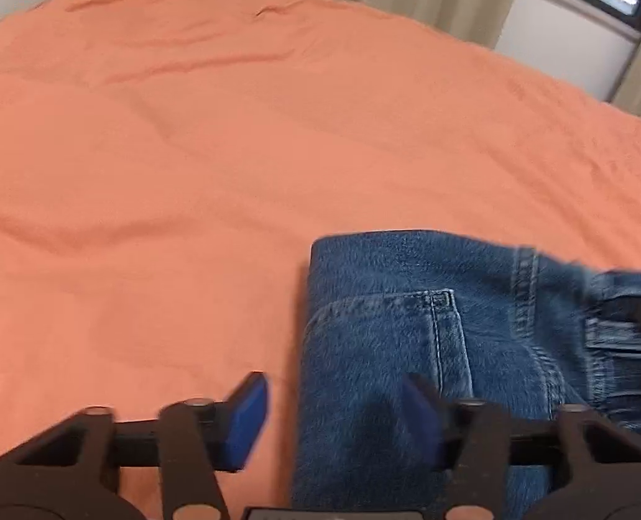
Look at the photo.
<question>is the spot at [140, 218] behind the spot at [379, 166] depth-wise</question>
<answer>no</answer>
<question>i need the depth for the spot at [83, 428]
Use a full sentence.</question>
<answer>The distance between the lens and the spot at [83, 428] is 8.6 cm.</answer>
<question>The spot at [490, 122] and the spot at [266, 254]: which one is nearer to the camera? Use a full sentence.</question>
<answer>Of the spot at [490, 122] and the spot at [266, 254], the lower depth value goes to the spot at [266, 254].</answer>
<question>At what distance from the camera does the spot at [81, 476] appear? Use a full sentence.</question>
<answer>As far as I can tell, the spot at [81, 476] is 6.6 cm from the camera.</answer>
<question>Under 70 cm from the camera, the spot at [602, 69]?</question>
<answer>no</answer>
